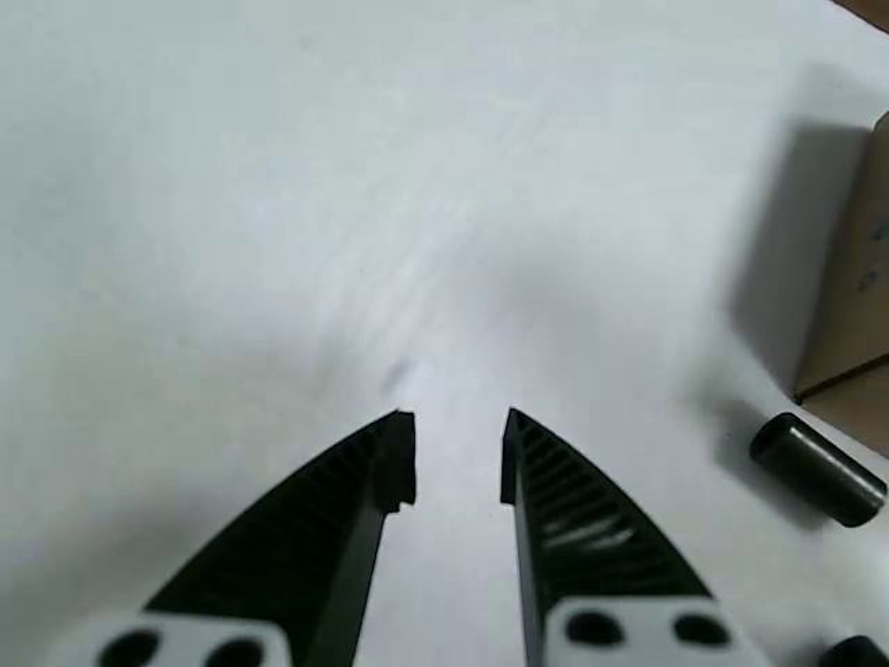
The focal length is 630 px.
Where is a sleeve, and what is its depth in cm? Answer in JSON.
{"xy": [818, 468], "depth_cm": 18.4}
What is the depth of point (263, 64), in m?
0.221
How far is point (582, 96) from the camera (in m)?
0.247
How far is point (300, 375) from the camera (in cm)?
17.7
